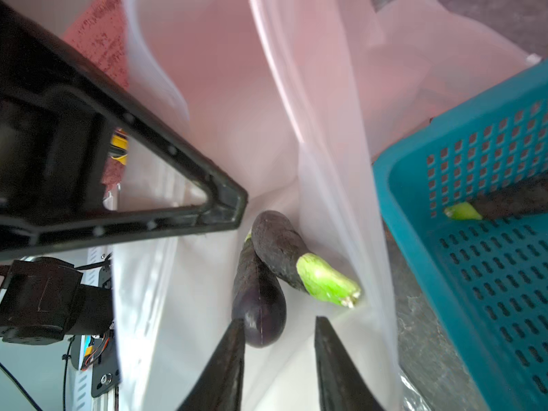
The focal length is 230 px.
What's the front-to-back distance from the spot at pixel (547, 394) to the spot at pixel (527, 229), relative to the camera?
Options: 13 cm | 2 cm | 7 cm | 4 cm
4 cm
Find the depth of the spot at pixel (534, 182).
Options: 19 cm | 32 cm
19 cm
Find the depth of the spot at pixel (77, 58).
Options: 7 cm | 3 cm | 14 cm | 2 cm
7 cm
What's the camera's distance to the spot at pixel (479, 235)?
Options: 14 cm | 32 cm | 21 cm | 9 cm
21 cm
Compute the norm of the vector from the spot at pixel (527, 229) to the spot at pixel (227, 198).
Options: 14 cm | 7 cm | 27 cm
27 cm
